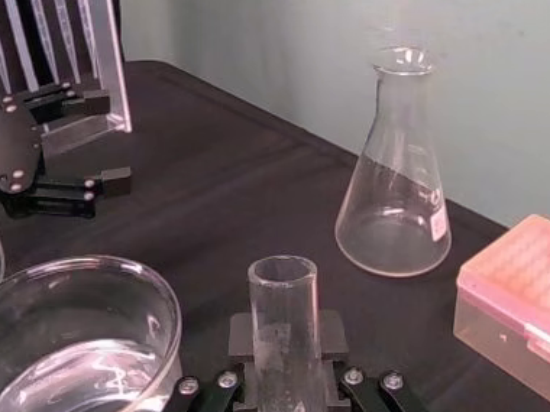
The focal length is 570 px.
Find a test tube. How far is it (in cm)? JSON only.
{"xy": [280, 389], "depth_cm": 14.6}
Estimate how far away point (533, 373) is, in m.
0.312
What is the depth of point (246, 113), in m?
0.654
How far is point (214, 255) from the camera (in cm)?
44.5
